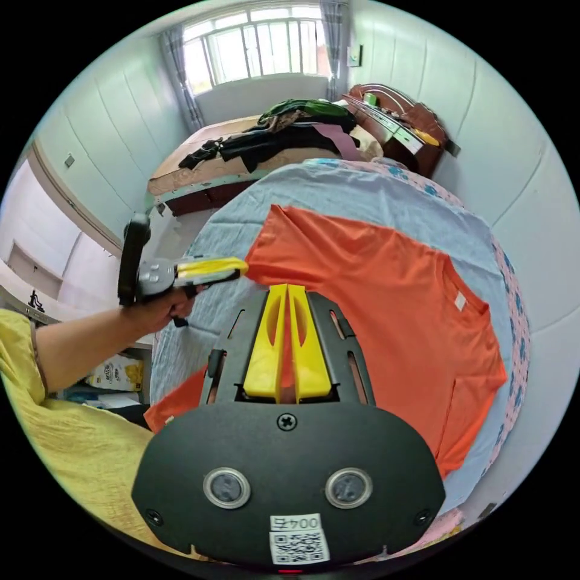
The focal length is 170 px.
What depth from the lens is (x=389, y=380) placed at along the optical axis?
8.55 inches

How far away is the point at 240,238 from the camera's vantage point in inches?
12.85

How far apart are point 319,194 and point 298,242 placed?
0.535ft

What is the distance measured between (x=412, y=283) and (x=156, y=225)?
2.10 m

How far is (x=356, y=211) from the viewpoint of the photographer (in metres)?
0.34

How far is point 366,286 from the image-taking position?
27.1 cm

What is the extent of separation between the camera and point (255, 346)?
0.247 ft

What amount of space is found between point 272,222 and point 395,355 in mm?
337

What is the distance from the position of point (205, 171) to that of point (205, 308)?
47.65 inches

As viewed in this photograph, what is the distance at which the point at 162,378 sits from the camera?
232mm

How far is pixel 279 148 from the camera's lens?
857 mm

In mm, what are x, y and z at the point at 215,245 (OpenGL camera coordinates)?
(-157, 101, -324)

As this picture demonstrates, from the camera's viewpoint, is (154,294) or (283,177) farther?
(283,177)

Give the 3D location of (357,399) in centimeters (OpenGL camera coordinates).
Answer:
(2.6, -4.1, -5.5)

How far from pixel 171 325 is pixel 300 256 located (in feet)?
0.89

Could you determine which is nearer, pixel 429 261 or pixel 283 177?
pixel 429 261

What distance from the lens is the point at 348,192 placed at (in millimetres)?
364

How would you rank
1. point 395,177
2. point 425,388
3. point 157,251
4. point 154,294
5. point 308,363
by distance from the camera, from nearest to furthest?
point 308,363 < point 154,294 < point 425,388 < point 395,177 < point 157,251

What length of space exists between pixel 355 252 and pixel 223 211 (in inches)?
12.34

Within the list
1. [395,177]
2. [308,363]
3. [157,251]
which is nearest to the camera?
[308,363]

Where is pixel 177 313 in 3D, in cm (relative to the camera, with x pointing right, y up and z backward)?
(-15.9, -2.6, -20.4)

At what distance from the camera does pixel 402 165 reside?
748mm

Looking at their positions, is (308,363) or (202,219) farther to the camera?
(202,219)
